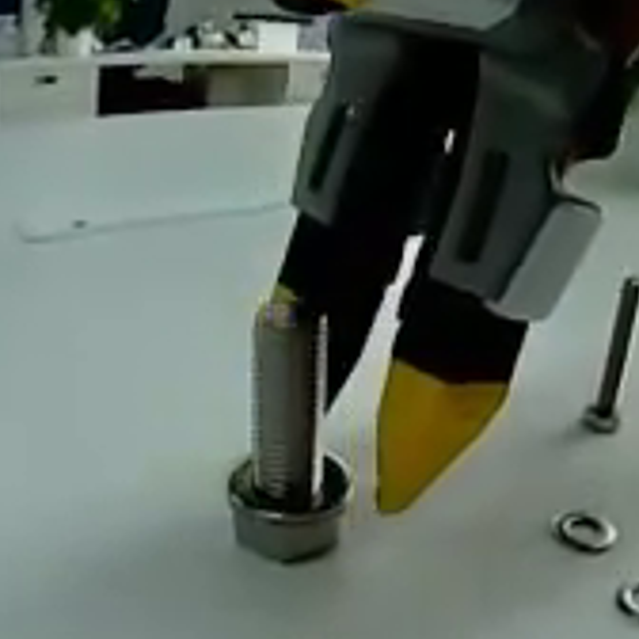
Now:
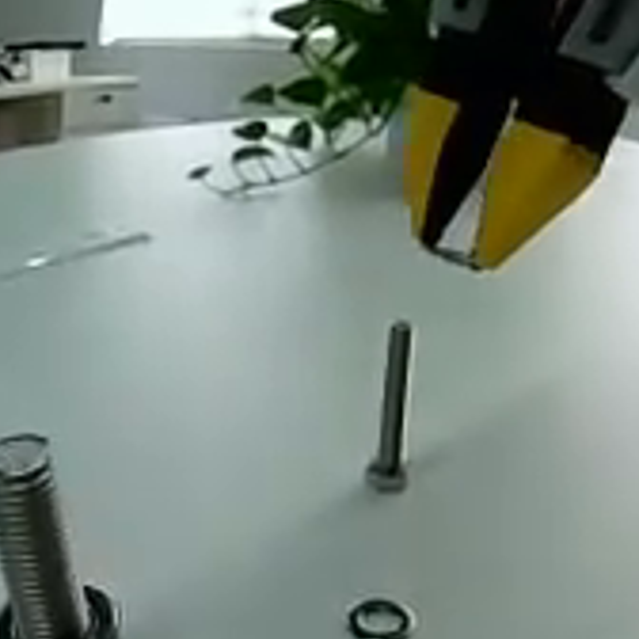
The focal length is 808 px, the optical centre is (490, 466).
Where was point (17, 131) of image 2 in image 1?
[240, 93]
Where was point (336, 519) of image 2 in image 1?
[550, 445]
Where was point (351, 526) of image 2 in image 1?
[563, 454]
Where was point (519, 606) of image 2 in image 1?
out of view
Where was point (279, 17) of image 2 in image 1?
hidden
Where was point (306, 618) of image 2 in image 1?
[515, 519]
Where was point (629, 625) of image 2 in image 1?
out of view
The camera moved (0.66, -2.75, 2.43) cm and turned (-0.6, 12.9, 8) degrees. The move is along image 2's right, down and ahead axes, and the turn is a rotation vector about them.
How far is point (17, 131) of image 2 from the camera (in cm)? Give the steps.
Match in image 1: (240, 93)
Lens distortion: too large to triangulate
Depth ≈ 282.4 cm
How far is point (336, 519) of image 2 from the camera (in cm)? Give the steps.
Match in image 1: (550, 445)
Lens distortion: small
Corrected for the turn = (550, 445) rotated by (0.6, -12.9, -8) degrees = (363, 441)
Shift in y = 441 - 519 = -78 px
Pixels from centre = 441 - 466 = -25 px
Depth = (focal length × move down - pixels from centre × move ahead) / shift = (808 × (-2.75) - (-25) × 2.43) / (-78) = (-2222 - (-60.75)) / (-78) = -2161.25 / (-78) = 27.7 cm
